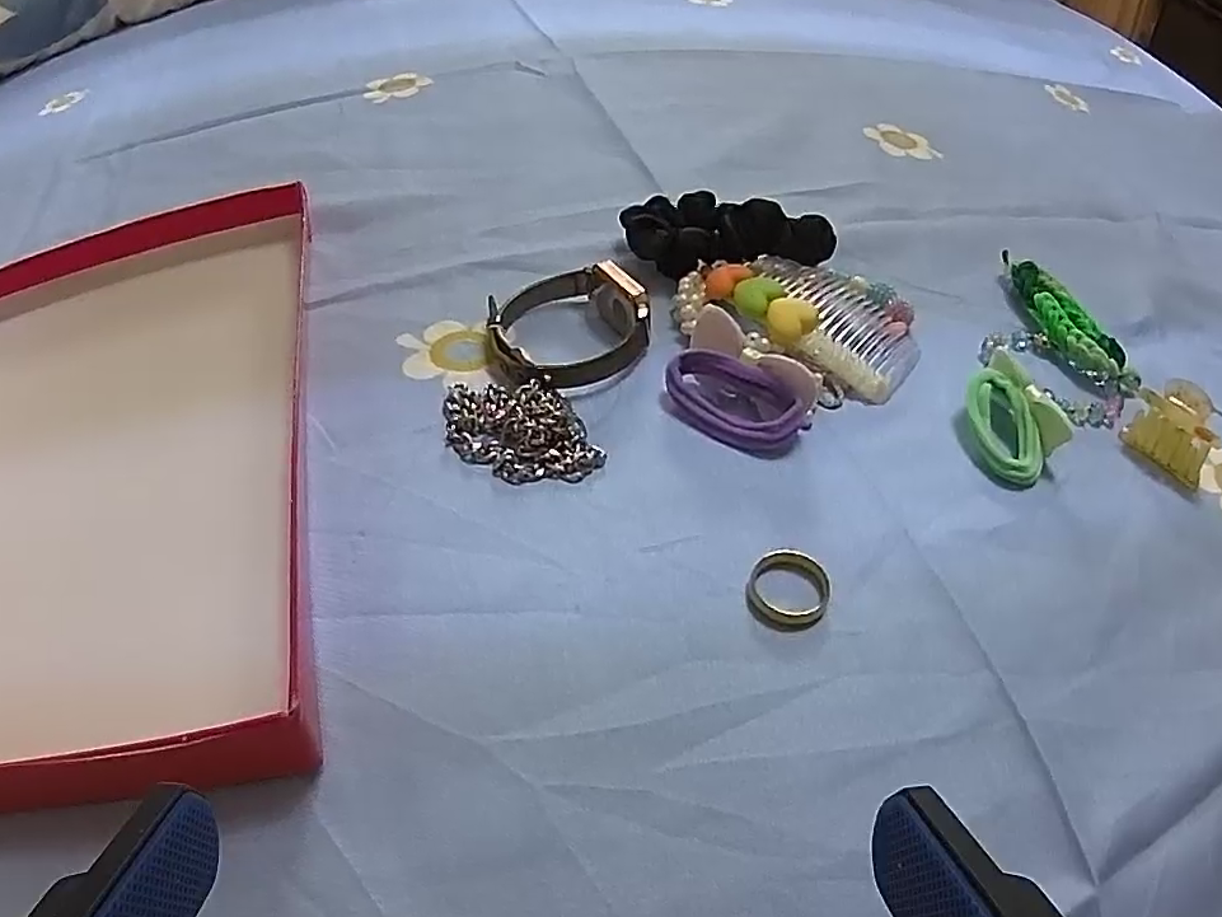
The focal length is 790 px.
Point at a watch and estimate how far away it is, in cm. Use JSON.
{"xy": [607, 285], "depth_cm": 28.6}
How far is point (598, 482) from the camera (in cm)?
24.3
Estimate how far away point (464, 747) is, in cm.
19.0
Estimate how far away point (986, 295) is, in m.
0.308
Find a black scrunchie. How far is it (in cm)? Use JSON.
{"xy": [684, 233], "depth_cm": 29.4}
